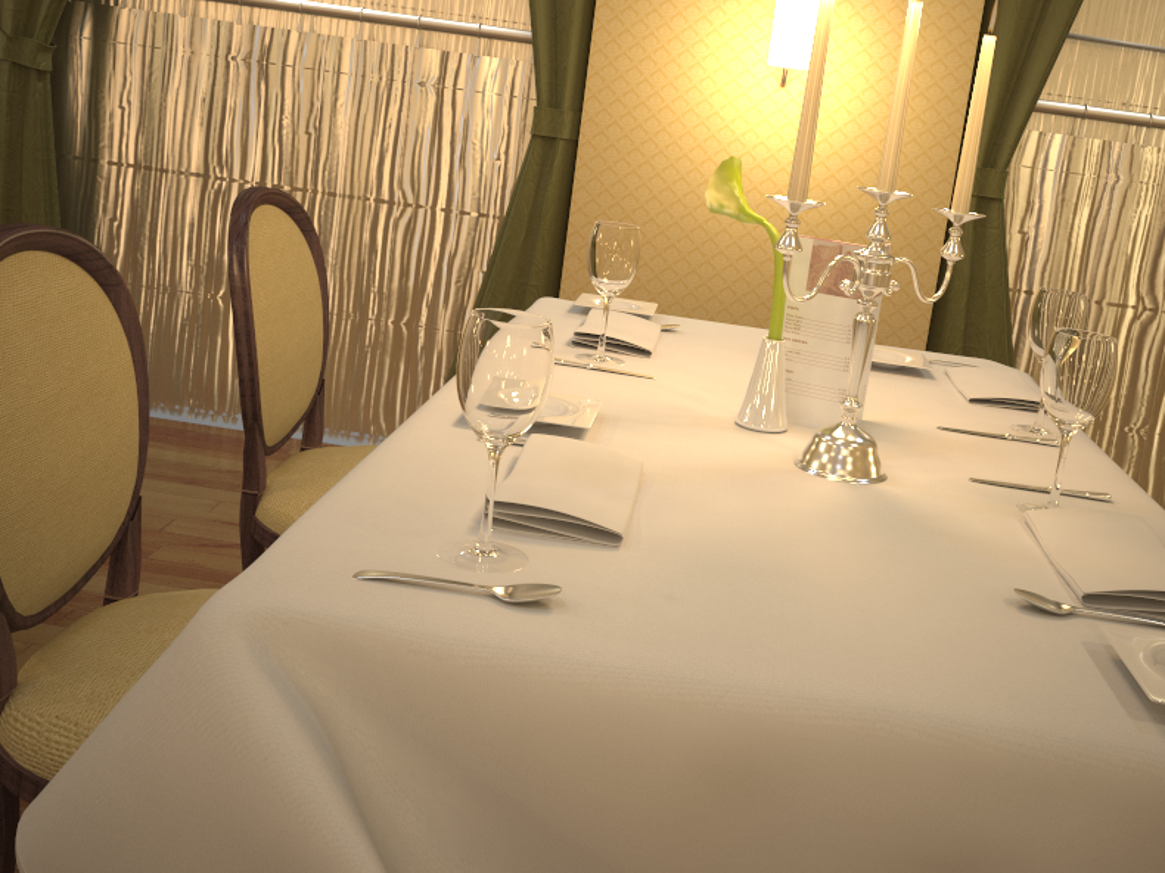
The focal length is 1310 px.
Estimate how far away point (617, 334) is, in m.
2.367
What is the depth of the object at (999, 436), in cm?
200.5
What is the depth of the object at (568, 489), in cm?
142.5
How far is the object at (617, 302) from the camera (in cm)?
265.2
